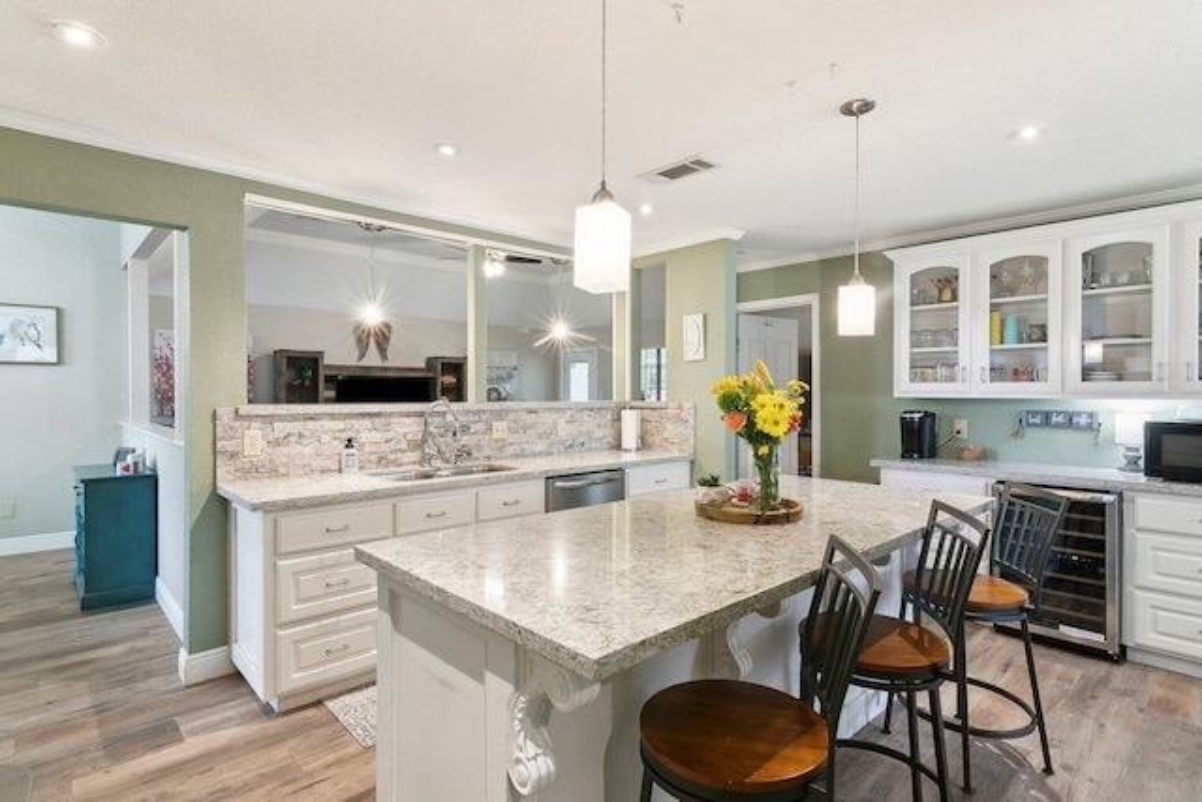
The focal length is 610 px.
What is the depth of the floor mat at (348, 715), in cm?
256.6
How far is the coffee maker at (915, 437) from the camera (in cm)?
406.2
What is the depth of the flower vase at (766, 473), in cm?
205.5
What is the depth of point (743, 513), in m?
2.023
